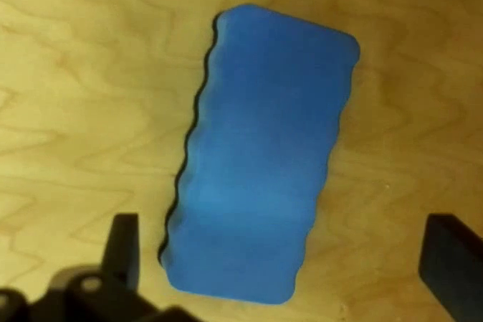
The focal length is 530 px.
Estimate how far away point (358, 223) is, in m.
0.236
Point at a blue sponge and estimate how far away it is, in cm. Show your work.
Location: (280, 60)
Edges: (222, 297), (292, 17)
Size in the image = √((292 − 222)² + (297 − 17)²) = 289 px
Real size ≈ 10.6 cm
Depth = focal length × real size ÷ size in the image = 530 × 10.6 ÷ 289 = 19.4 cm
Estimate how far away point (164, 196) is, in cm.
21.3
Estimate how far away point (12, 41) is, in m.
0.189
